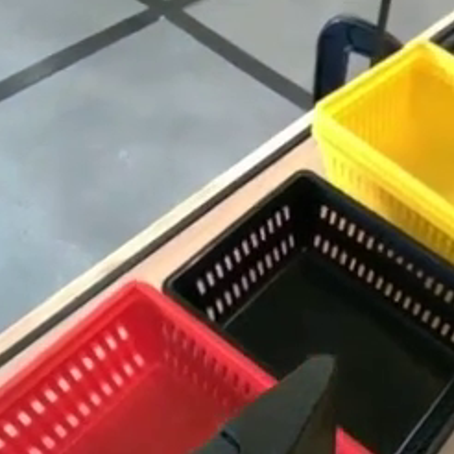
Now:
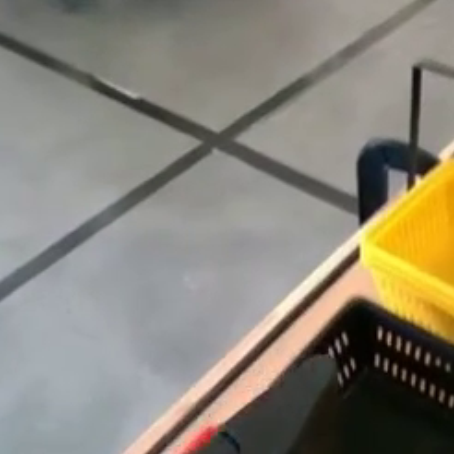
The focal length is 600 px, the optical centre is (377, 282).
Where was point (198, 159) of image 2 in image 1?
[142, 25]
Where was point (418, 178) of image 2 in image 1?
[383, 59]
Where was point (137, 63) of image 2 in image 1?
out of view
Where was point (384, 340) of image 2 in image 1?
[327, 219]
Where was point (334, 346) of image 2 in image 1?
[274, 218]
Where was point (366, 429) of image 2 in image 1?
[298, 308]
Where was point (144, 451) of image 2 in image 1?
[61, 305]
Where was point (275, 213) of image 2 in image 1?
[222, 96]
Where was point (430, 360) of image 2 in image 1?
[373, 245]
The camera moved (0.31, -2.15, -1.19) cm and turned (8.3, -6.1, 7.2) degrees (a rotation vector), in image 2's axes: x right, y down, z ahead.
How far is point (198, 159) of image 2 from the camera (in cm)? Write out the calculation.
Match in image 1: (142, 25)
Lens distortion: small
With the camera's turn undone = (142, 25) rotated by (-8.3, 6.1, -7.2) degrees = (199, 154)
Shift in y = 154 - 159 = -5 px, too small to triangulate
Depth ≈ 211.4 cm
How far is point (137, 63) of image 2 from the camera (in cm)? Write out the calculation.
Match in image 1: out of view, so can't triangulate
Depth ≈ 259.1 cm
